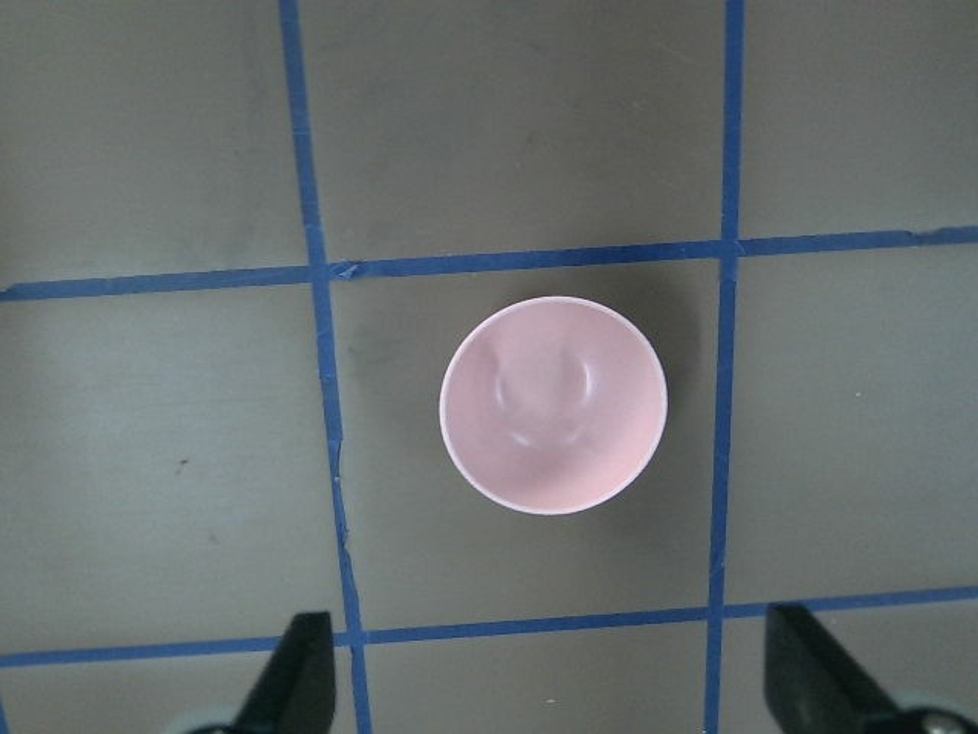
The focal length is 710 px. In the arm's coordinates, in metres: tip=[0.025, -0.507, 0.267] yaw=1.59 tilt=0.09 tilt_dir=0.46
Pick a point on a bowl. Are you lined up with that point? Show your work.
Bowl: pixel (552, 405)
Where the gripper would land: (499, 388)
Error right in the picture: about 0.032 m
Error up in the picture: about -0.013 m
Picture right, in the arm's axes = (cos(yaw), sin(yaw)) = (cos(1.59), sin(1.59)) = (-0.019, 1.000)
Picture up, in the arm's axes = (-sin(yaw), cos(yaw)) = (-1.000, -0.019)
Move = error right * picture right + error up * picture up = 0.032 * (-0.019, 1.000) + (-0.013) * (-1.000, -0.019) = (0.012, 0.032) m
New position = tip + move = (0.025, -0.507) + (0.012, 0.032) = (0.037, -0.475) m
Distance to move = sqrt(0.012^2 + 0.032^2) = 0.034 m
Lined up (within 0.02 m)? 0.034 >= 0.02, so no
